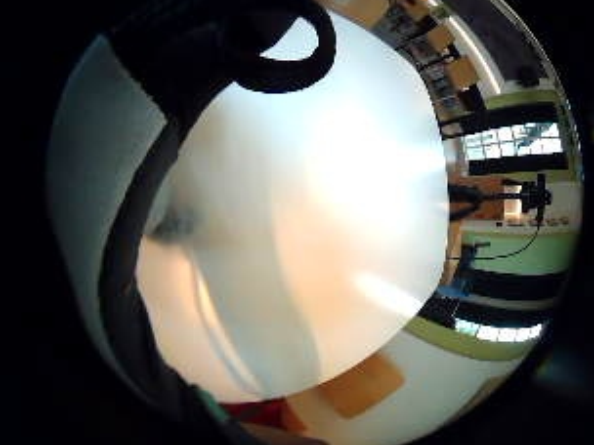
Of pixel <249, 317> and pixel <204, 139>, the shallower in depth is pixel <204, 139>.
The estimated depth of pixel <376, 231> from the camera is 0.164 m.
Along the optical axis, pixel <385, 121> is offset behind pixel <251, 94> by 0.053 m.
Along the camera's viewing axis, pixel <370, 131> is 0.144 m out.
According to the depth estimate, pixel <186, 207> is 0.097 m from the camera.
